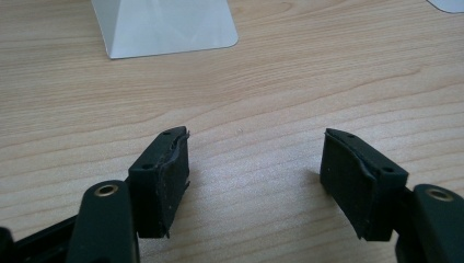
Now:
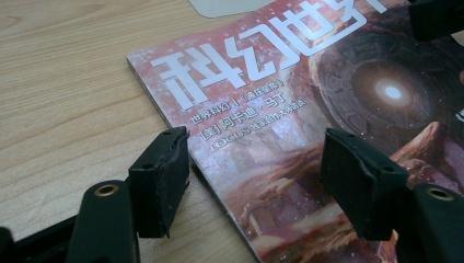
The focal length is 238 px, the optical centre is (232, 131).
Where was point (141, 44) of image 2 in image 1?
[395, 31]
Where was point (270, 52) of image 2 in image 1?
out of view
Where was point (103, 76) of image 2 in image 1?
[375, 53]
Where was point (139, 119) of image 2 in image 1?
[422, 92]
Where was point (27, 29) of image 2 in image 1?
[300, 11]
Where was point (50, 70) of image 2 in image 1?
[332, 44]
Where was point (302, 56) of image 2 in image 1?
out of view
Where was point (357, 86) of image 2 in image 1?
out of view
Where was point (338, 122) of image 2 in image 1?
out of view
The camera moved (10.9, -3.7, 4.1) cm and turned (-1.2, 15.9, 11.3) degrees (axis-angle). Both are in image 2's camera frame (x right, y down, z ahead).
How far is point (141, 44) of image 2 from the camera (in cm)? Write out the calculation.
In image 1: (395, 31)
Lens distortion: small
Corrected for the turn = (395, 31) rotated by (1.2, -15.9, -11.3) degrees = (294, 17)
Parallax in x = 294 - 141 = 153 px
Pixels from centre = 294 - 232 = 62 px
Depth = (focal length * move right - pixels from centre * move ahead) / parallax = (238 * 10.9 - 62 * 4.1) / 153 = (2594.2 - 254.2) / 153 = 2340 / 153 = 15.3 cm
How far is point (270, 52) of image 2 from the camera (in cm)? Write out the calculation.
In image 1: out of view, so can't triangulate
Depth ~ 15.2 cm
